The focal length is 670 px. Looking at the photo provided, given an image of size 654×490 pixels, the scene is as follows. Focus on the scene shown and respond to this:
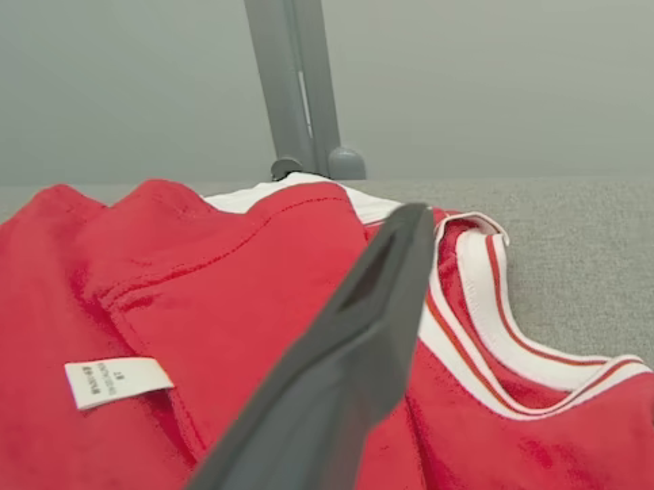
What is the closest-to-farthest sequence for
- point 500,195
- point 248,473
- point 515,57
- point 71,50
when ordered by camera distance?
point 248,473 → point 500,195 → point 515,57 → point 71,50

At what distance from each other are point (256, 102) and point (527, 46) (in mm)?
300

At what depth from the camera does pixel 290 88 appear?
75.7 centimetres

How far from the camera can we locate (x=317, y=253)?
33.8 cm

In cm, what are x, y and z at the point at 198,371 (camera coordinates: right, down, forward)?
(-4.7, 4.9, 29.6)

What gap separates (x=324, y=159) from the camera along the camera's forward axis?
804 millimetres

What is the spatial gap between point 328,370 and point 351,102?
0.701 metres

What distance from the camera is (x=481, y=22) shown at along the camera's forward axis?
2.201 feet

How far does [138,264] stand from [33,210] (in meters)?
0.107

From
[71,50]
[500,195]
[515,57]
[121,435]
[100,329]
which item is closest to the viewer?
[121,435]

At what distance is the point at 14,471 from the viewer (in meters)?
0.274

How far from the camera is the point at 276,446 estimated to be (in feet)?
0.243

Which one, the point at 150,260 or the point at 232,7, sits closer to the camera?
the point at 150,260

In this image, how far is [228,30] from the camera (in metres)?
0.730

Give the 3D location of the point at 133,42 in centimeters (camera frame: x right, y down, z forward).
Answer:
(-19.4, -21.1, 75.9)

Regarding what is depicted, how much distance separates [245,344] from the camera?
305 mm

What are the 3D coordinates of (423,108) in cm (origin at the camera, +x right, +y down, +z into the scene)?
(10.3, -15.1, 74.5)

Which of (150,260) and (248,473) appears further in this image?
(150,260)

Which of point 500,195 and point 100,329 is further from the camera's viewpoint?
point 500,195

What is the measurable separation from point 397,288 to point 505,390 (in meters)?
0.198

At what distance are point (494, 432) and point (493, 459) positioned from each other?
0.49 inches

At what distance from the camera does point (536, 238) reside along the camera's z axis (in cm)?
36.9

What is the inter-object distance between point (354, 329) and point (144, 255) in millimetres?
292
